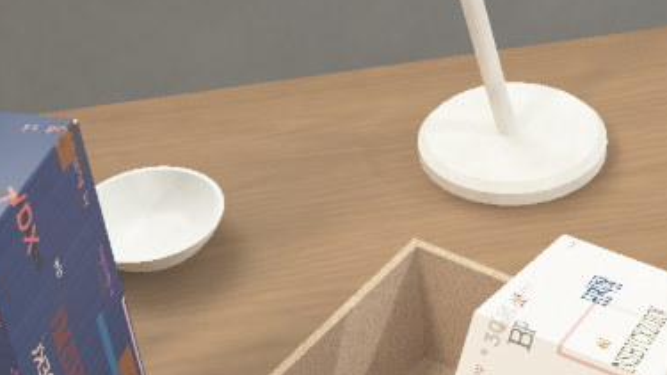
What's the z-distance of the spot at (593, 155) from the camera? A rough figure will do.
~30 inches
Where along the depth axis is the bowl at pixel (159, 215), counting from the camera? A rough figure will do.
~30 inches
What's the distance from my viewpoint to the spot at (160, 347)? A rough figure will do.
~27 inches
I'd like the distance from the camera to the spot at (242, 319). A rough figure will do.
~27 inches
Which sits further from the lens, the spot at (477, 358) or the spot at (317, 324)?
The spot at (317, 324)
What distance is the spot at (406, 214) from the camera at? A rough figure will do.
~30 inches
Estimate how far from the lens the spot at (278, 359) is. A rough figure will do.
~26 inches
